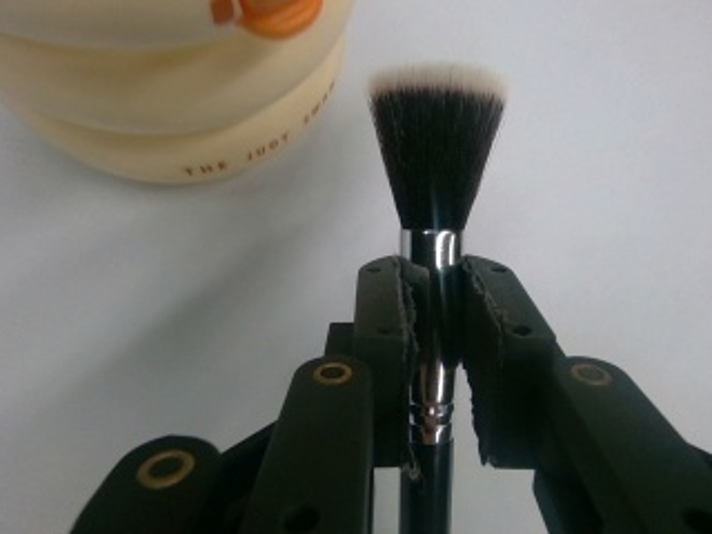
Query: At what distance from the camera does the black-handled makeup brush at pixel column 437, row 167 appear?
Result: Measured from the camera, the black-handled makeup brush at pixel column 437, row 167 is 79 mm away.
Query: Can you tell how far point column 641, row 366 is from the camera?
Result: Measured from the camera, point column 641, row 366 is 175 mm away.
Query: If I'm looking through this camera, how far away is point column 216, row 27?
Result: Looking through the camera, point column 216, row 27 is about 83 mm away.
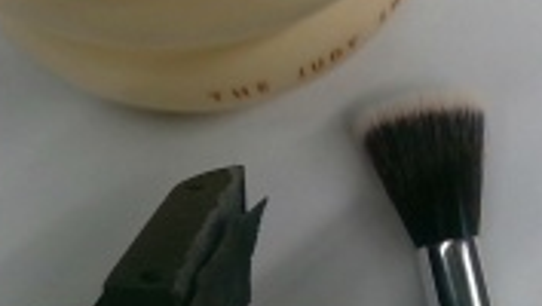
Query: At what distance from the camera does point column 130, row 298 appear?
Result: Measured from the camera, point column 130, row 298 is 71 mm away.
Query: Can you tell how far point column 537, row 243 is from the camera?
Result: Measured from the camera, point column 537, row 243 is 145 mm away.
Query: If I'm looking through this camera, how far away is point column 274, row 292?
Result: Looking through the camera, point column 274, row 292 is about 145 mm away.
